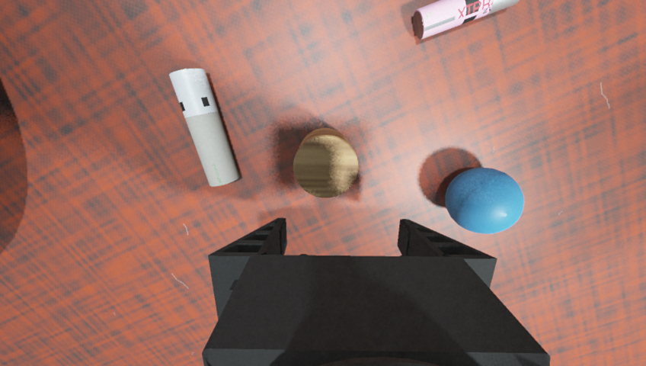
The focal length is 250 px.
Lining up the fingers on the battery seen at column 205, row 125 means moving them 3.0 inches to the left and 2.2 inches up.
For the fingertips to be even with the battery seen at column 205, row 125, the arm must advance 0.7 inches.
